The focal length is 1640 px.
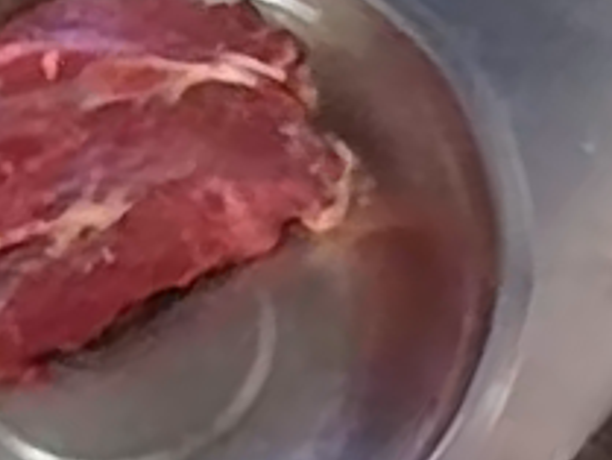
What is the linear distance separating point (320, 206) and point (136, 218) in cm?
6.9

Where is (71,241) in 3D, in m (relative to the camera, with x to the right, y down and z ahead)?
(-0.077, 0.004, 0.541)

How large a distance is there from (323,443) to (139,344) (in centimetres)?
8.9

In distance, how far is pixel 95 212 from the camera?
21.45 inches

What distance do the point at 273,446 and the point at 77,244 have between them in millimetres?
93

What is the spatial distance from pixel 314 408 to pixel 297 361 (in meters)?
0.021

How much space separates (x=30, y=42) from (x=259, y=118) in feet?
0.277

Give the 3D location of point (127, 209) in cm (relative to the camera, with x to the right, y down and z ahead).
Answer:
(-6.0, -0.7, 54.9)

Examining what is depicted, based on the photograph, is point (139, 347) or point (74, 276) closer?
point (74, 276)

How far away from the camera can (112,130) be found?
55.3 cm

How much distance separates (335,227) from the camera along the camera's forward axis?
1.952 feet

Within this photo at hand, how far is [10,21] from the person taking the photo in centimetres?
58.8

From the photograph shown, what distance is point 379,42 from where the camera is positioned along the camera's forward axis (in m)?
0.593

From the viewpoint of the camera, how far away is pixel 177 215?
21.69 inches

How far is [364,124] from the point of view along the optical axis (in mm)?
593

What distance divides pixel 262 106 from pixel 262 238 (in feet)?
0.153

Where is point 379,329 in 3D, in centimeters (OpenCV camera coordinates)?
(2.5, 3.4, 55.8)

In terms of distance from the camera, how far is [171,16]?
563mm

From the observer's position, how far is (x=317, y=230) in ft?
1.937
